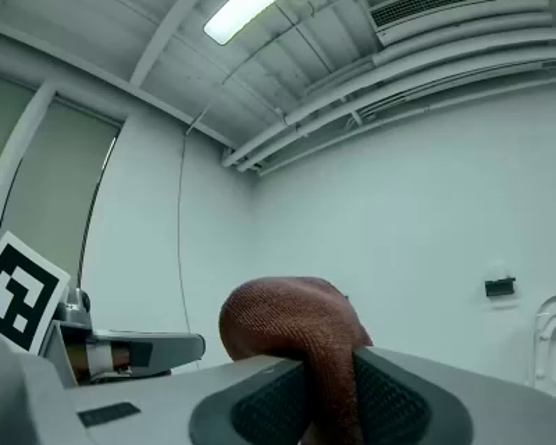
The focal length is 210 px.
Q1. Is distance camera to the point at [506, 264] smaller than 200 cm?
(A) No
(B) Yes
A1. B

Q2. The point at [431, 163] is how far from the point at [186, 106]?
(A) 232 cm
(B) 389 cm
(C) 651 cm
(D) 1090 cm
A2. A

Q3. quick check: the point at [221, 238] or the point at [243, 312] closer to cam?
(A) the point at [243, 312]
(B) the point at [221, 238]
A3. A

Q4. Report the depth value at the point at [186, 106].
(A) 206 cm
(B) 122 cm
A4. A

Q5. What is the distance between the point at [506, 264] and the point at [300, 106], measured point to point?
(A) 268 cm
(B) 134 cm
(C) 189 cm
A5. C

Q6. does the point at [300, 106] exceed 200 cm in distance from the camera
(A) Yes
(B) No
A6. B

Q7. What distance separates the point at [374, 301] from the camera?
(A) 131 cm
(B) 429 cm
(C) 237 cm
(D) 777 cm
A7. A

